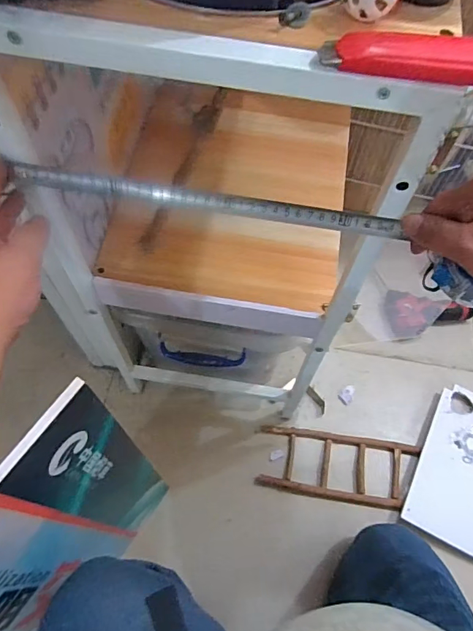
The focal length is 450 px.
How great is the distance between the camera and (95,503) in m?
0.524

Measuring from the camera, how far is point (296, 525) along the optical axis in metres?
0.822

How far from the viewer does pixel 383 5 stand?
29.6 centimetres

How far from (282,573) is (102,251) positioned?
0.630 m

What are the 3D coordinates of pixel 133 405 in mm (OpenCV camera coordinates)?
(-214, 190, 934)

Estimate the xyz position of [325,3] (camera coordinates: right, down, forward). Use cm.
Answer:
(5.8, -20.3, 31.4)

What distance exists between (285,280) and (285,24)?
377 mm

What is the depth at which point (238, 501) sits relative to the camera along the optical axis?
84.1 cm

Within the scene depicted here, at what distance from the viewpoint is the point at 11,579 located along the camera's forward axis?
0.417 meters

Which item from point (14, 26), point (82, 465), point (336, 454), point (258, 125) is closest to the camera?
point (14, 26)

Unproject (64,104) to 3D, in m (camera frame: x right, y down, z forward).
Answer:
(-0.187, -0.227, 0.513)

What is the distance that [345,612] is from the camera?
1.267ft

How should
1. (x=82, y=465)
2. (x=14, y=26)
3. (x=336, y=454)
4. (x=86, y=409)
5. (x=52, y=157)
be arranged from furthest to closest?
(x=336, y=454)
(x=52, y=157)
(x=82, y=465)
(x=86, y=409)
(x=14, y=26)

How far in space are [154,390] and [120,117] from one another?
1.713 ft

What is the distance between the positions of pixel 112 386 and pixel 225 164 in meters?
0.505

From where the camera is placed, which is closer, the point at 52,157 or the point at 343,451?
the point at 52,157

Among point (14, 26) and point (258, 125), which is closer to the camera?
point (14, 26)

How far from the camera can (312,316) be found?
22.66 inches

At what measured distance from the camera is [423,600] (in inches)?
22.48

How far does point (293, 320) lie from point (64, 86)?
370 millimetres

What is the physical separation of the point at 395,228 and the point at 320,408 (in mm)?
614

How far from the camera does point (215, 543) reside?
0.807 m

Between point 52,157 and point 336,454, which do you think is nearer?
point 52,157
